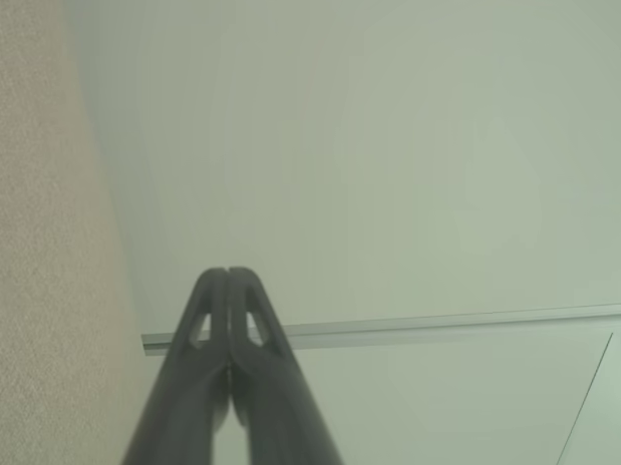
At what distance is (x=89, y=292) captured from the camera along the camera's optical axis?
1.237 feet

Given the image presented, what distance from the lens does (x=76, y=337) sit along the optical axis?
33.8cm

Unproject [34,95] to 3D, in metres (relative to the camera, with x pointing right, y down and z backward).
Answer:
(-0.182, -0.092, -0.304)

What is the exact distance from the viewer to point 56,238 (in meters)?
0.317

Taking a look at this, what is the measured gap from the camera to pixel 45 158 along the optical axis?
0.313 m

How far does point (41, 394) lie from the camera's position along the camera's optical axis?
0.278 metres

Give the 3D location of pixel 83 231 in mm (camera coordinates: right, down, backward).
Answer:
(-184, -1, -379)

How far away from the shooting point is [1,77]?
26.1 cm

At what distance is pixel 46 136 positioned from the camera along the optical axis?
31.7 centimetres

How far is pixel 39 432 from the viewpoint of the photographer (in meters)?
0.270

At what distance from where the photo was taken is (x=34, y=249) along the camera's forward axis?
284 mm
